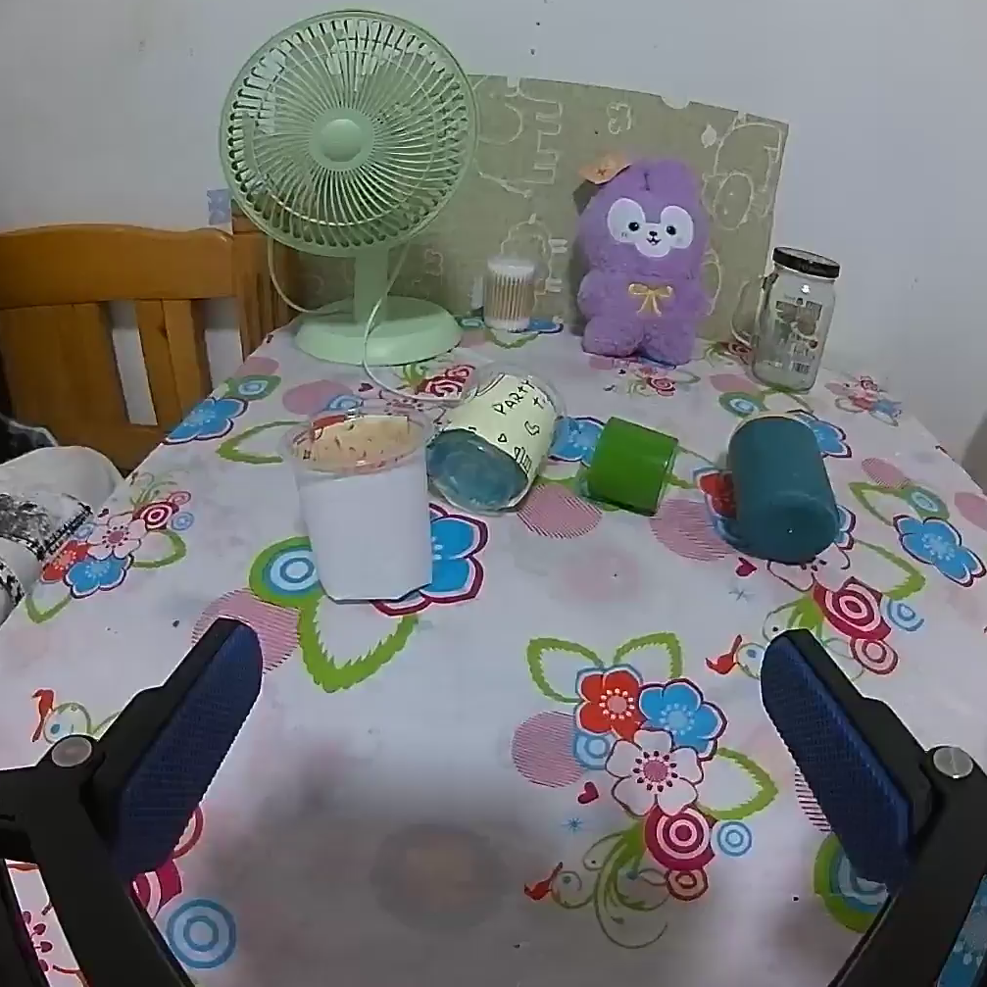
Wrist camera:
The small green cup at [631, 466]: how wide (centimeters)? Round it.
I'd put it at 5 centimeters.

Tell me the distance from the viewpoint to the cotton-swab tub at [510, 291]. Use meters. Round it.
About 0.64 meters.

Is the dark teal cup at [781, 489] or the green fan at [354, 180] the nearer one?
The dark teal cup is the nearer one.

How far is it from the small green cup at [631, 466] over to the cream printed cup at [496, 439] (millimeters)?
87 millimeters

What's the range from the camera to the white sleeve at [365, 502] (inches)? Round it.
I'd say 10 inches.

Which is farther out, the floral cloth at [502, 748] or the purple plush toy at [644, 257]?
The purple plush toy sits farther back.

